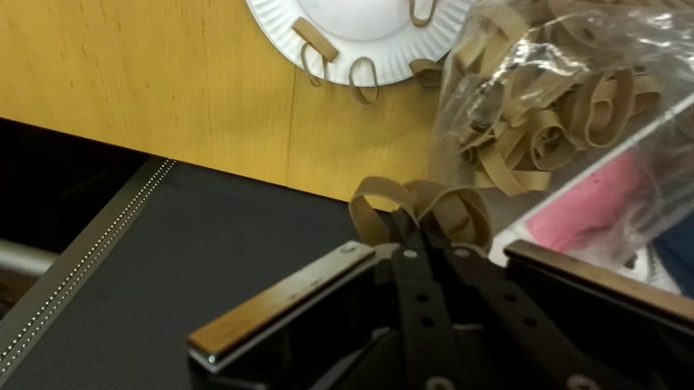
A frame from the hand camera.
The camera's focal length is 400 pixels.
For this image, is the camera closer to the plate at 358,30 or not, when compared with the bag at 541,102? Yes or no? no
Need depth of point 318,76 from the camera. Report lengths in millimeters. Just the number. 427
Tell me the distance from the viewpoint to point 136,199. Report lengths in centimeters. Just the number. 57.9
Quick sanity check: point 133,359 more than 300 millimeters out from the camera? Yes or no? yes
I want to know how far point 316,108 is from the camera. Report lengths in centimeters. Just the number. 46.8
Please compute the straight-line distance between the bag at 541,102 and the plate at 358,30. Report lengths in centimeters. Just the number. 21.9
